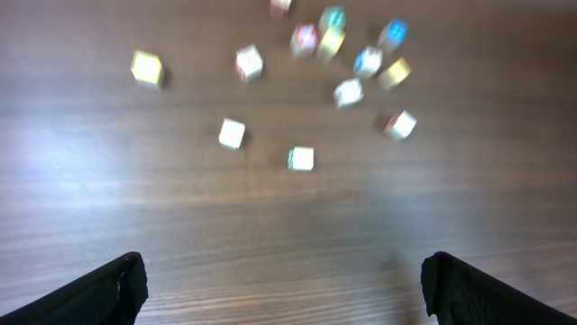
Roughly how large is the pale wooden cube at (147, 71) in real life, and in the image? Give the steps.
Actual span ≈ 4.1 cm
Edges: (144, 84), (151, 55)
Span in the image = √((151 - 144)² + (84 - 55)²) = 30 px
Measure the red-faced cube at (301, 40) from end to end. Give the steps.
Actual span ≈ 4.1 cm
Edges: (291, 40), (317, 40)
Span in the image = 317 - 291 = 26 px
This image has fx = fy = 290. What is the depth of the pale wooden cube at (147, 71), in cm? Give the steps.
Distance from the camera = focal length · actual span / span in the image = 290 · 4.1 / 30 = 39.6 cm
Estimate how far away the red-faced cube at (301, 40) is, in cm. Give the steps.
Distance from the camera = focal length · actual span / span in the image = 290 · 4.1 / 26 = 45.7 cm
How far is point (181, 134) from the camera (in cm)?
42.6
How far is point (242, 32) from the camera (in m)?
0.463
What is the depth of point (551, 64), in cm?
63.1
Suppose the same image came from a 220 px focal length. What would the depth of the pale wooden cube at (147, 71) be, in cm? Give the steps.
Distance from the camera = focal length · actual span / span in the image = 220 · 4.1 / 30 = 30.1 cm
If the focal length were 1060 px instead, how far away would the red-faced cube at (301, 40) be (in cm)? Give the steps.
Distance from the camera = focal length · actual span / span in the image = 1060 · 4.1 / 26 = 167.2 cm
